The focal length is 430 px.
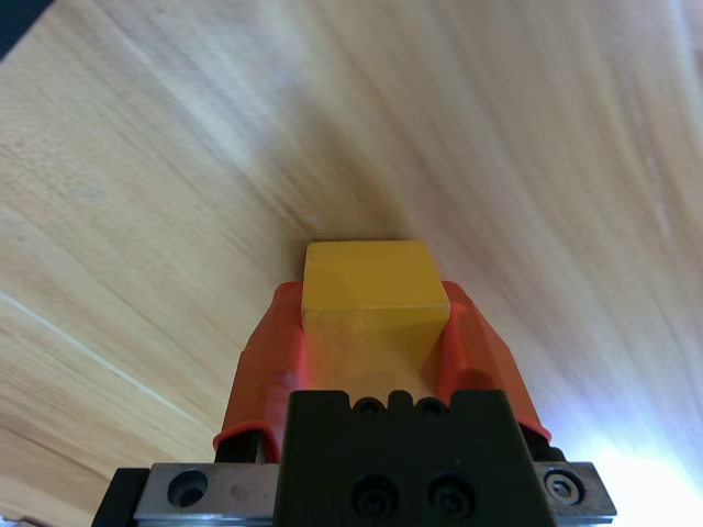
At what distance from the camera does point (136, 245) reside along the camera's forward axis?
14.0 cm

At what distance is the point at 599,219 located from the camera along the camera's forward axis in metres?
0.148

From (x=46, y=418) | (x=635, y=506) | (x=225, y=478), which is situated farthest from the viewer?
(x=635, y=506)

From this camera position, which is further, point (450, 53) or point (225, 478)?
point (450, 53)

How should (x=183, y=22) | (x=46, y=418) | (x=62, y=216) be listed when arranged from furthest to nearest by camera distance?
1. (x=46, y=418)
2. (x=62, y=216)
3. (x=183, y=22)

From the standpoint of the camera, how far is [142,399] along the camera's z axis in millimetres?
177

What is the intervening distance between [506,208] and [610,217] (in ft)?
0.125

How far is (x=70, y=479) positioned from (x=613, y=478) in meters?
0.278

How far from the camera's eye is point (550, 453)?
8.8cm

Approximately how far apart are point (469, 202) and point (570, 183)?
3.4 cm

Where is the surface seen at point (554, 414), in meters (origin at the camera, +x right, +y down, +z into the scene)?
(0.095, 0.067, 0.201)

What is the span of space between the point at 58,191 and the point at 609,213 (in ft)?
0.584

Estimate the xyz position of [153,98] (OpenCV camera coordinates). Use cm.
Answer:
(-5.5, -4.8, 11.7)

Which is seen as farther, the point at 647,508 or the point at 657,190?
the point at 647,508

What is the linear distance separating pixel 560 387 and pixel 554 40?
14.2 centimetres

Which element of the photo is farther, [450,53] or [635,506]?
[635,506]

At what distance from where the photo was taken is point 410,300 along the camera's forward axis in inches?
4.61

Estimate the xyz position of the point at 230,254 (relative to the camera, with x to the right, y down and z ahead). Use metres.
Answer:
(-0.041, -0.006, 0.144)

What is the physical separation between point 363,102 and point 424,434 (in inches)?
3.57

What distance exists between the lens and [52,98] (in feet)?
0.379

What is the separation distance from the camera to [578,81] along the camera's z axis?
0.404ft

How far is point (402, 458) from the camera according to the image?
0.070m

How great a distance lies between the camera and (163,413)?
0.182 meters
